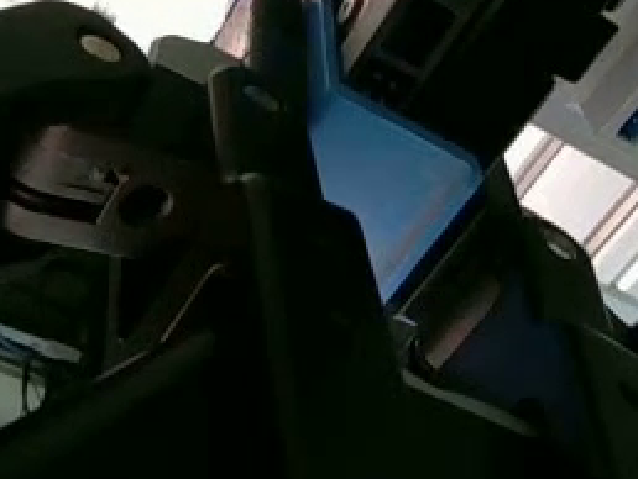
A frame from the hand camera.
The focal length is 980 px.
<question>Which has more distance from the camera: pixel <362, 295> or the blue bracket at <387, 186>?
Options: pixel <362, 295> | the blue bracket at <387, 186></question>
<answer>the blue bracket at <387, 186></answer>
<question>Which has more distance from the camera: pixel <191, 258> or pixel <441, 65>?
Options: pixel <191, 258> | pixel <441, 65></question>
<answer>pixel <441, 65></answer>
<question>Which has more distance from the camera: pixel <55, 467> or pixel <246, 109>?
Options: pixel <246, 109> | pixel <55, 467></question>
<answer>pixel <246, 109></answer>
